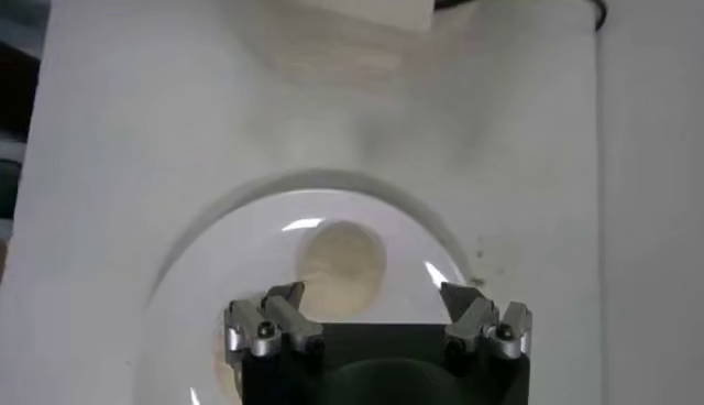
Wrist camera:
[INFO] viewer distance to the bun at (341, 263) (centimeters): 34.1
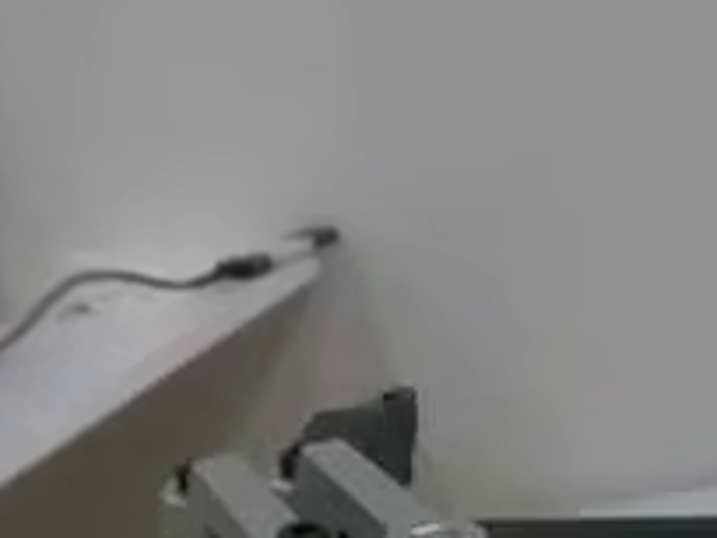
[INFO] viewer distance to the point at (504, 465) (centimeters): 78.5
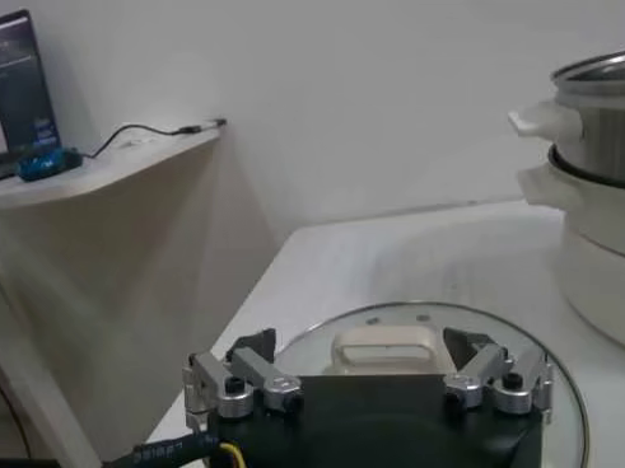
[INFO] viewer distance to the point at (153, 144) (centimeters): 67.2
